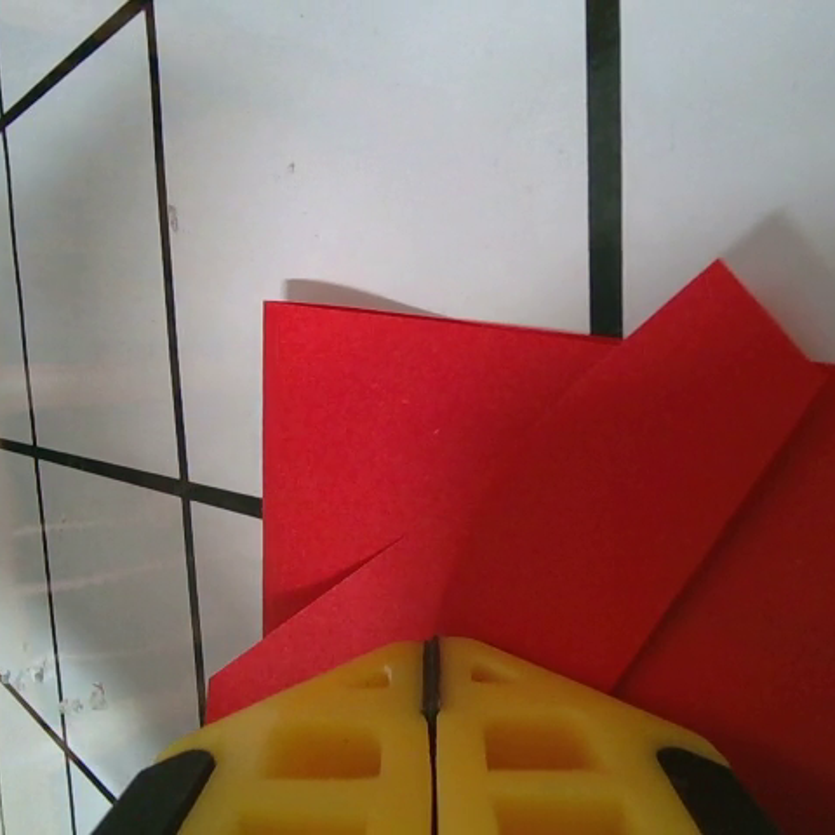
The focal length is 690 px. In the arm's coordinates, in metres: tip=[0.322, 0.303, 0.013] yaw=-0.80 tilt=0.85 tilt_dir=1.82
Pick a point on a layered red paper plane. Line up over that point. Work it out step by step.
Layered red paper plane: at (700, 521)
Spot straight below the gripper: (452, 669)
Gap right in the picture ~ 0.034 m
Gap up in the picture ~ 0.027 m
Picture right, in the arm's axes = (cos(yaw), sin(yaw)) = (cos(-0.80), sin(-0.80)) = (0.697, -0.717)
Picture up, in the arm's axes = (-sin(yaw), cos(yaw)) = (0.717, 0.697)
Move = gap right * picture right + gap up * picture up = 0.034 * (0.697, -0.717) + 0.027 * (0.717, 0.697) = (0.043, -0.006) m
Target = tip + move = (0.322, 0.303) + (0.043, -0.006) = (0.365, 0.297) m
Length of the move = sqrt(0.043**2 + (-0.006)**2) = 0.043 m
Lined up before moving (within 0.02 m)? 0.043 >= 0.02, so no
